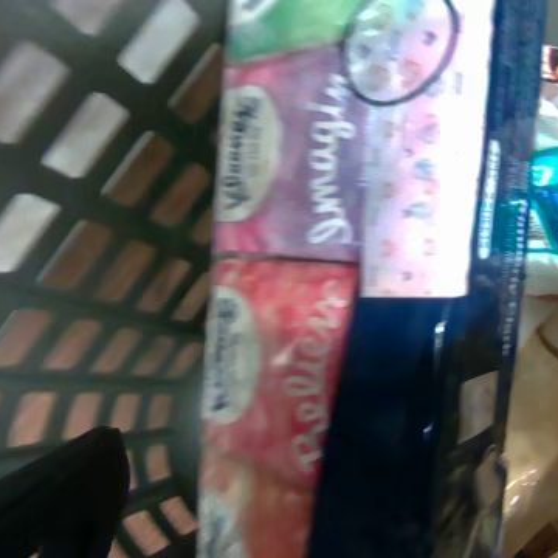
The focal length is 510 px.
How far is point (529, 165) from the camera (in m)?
0.127
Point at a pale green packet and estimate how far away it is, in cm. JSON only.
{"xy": [276, 25], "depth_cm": 12.3}
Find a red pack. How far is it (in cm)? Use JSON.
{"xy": [281, 301], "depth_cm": 11.9}
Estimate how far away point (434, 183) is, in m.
0.104
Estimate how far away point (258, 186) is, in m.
0.124
